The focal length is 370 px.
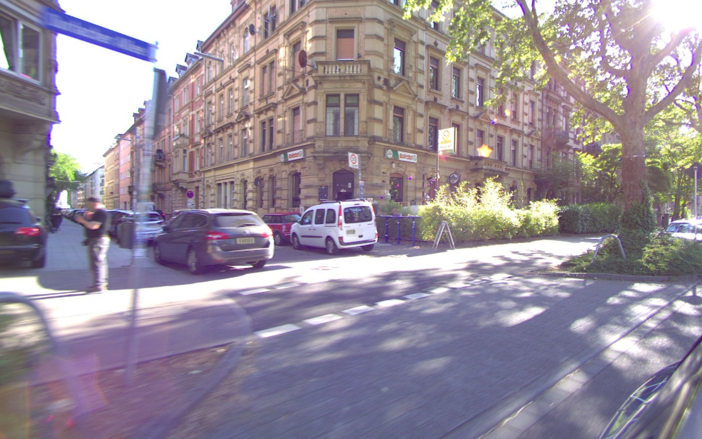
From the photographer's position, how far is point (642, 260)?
9017mm

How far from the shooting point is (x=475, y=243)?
51.4 feet

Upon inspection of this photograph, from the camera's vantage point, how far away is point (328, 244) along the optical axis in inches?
505

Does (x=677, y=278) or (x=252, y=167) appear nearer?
(x=677, y=278)

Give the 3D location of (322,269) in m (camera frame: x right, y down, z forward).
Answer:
(-0.66, 1.10, 8.43)

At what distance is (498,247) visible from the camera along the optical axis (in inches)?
571

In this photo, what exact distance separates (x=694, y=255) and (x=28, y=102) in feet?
63.7

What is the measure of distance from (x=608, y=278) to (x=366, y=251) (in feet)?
23.1

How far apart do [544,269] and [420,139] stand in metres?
14.3

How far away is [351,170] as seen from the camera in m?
20.5

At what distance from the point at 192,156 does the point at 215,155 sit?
21.6ft

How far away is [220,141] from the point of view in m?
32.3

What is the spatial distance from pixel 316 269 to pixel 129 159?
2758 inches

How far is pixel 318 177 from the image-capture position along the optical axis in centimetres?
2028

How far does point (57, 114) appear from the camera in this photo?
12.1m

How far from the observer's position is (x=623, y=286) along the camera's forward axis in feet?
24.6

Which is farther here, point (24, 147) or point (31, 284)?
point (24, 147)

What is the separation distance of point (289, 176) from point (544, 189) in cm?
2439

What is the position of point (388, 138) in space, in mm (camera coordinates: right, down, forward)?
(2086, -4337, 20413)

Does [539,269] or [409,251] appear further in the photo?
[409,251]

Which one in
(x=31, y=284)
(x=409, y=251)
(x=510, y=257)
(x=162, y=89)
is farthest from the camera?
(x=409, y=251)

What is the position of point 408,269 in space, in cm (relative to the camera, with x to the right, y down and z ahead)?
(135, 114, 870)

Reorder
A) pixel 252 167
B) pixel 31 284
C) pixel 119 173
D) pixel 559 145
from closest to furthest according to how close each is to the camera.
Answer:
pixel 31 284, pixel 252 167, pixel 559 145, pixel 119 173
